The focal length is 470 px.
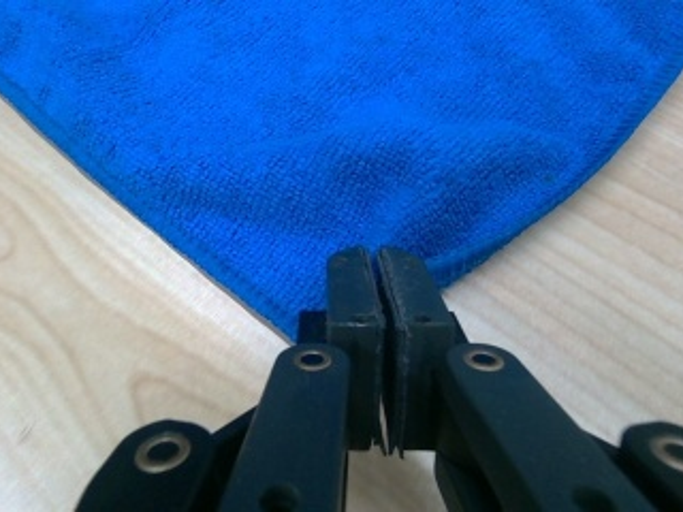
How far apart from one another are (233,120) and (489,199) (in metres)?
0.079

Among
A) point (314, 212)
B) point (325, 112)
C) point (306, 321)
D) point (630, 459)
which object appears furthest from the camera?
point (325, 112)

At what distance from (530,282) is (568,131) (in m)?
0.047

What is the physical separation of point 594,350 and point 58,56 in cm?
18.2

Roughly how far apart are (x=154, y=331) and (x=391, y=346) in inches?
2.61

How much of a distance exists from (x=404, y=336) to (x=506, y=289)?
5.6 centimetres

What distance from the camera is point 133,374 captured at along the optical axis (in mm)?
111

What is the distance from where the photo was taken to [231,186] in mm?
118

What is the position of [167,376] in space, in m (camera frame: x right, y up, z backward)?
(-0.042, -0.029, -0.110)

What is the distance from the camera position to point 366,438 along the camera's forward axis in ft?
0.251

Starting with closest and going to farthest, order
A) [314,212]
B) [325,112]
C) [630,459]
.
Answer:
[630,459], [314,212], [325,112]

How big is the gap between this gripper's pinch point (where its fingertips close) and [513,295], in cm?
3.7

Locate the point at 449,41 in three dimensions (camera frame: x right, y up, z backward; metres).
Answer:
(0.035, 0.069, -0.150)

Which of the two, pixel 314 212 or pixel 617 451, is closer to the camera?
pixel 617 451

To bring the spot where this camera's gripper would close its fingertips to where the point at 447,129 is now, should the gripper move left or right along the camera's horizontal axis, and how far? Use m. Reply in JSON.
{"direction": "right", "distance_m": 0.020}

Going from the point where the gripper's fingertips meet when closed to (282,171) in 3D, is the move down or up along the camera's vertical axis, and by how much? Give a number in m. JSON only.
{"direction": "up", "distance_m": 0.027}

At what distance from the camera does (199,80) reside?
145mm

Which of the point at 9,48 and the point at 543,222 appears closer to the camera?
the point at 543,222

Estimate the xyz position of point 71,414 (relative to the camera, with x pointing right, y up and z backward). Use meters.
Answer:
(-0.063, -0.037, -0.107)

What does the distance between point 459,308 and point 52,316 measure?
10.4cm

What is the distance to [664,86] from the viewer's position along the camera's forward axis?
0.142 m

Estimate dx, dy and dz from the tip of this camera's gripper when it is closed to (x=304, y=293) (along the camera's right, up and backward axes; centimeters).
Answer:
(-1.4, -0.2, 1.4)

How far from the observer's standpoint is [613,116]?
13.7cm

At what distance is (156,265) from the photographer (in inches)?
4.82

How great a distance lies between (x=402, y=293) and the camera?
0.081 metres

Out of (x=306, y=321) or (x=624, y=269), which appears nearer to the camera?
(x=306, y=321)

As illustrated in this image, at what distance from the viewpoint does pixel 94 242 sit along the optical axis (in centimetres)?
12.6
